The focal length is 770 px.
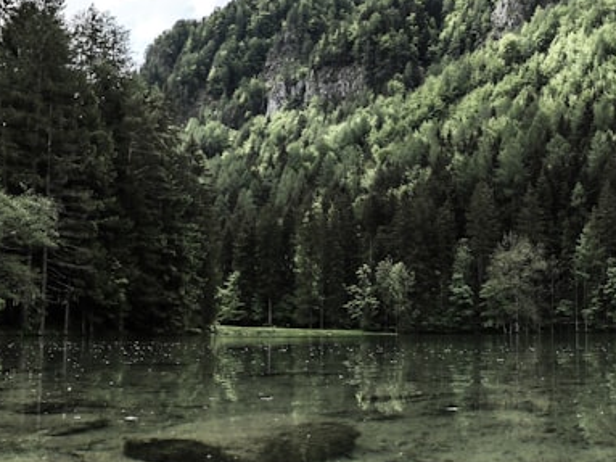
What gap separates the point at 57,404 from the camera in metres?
13.1

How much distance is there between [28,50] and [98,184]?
7503 millimetres

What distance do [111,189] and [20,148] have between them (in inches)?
203

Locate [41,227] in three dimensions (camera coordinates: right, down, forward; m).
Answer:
(-11.31, -0.10, 36.49)

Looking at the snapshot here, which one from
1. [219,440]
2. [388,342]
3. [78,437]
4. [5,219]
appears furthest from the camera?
[388,342]

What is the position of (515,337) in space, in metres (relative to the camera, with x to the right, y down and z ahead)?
(20.18, 10.31, 71.87)

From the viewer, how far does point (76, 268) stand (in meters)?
41.6

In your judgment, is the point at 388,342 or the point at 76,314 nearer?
the point at 76,314

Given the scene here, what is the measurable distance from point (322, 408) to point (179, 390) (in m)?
4.17

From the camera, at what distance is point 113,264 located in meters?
43.6

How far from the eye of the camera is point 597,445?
883 cm

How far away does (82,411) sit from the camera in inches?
485

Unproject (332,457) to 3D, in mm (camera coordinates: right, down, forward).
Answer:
(305, 2464, 8394)

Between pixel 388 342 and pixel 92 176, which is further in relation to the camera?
pixel 388 342

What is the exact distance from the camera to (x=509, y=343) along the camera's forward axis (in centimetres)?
5721

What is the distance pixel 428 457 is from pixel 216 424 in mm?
2565

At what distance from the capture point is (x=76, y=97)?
43.8 m

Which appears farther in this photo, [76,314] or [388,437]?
[76,314]

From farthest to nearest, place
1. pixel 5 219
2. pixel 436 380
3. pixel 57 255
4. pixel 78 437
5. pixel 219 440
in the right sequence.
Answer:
pixel 57 255 → pixel 5 219 → pixel 436 380 → pixel 78 437 → pixel 219 440

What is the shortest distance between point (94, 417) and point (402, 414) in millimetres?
4509

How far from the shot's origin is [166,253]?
1942 inches

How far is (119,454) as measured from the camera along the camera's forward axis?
8392 mm

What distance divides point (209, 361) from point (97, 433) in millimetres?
17755
